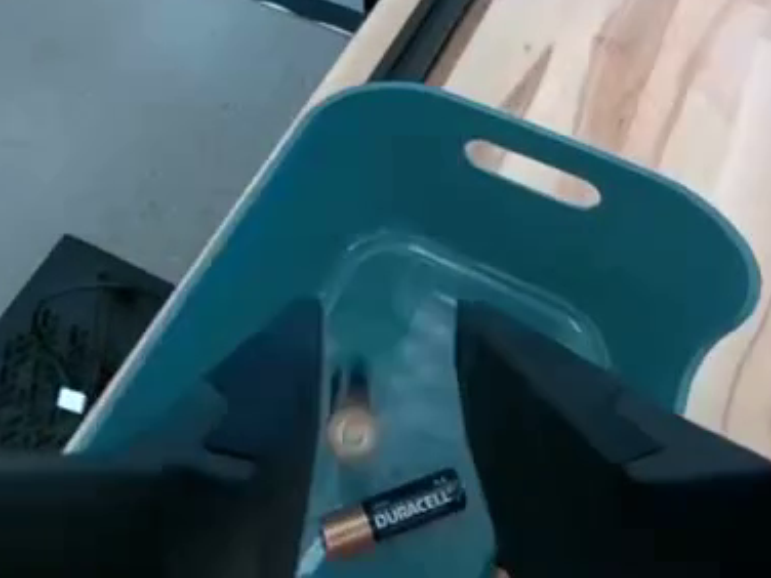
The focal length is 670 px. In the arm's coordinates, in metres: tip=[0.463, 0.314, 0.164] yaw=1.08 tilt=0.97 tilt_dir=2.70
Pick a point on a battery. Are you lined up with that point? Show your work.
Battery: pixel (392, 517)
Going straight down, the gripper lands at: (398, 513)
Gap right in the image ≈ -0.002 m
Gap up in the image ≈ -0.001 m
Image right, in the arm's axes = (cos(yaw), sin(yaw)) = (cos(1.08), sin(1.08)) = (0.471, 0.882)
Image up, in the arm's axes = (-sin(yaw), cos(yaw)) = (-0.882, 0.471)
Move = gap right × image right + gap up × image up = -0.002 × (0.471, 0.882) + (-0.001) × (-0.882, 0.471) = (0.000, -0.002) m
Goal = tip + move = (0.463, 0.314) + (0.000, -0.002) = (0.463, 0.312) m
Length of the move = √(0.000² + (-0.002)²) = 0.002 m
Lined up (within 0.02 m)? 0.002 < 0.02, so yes
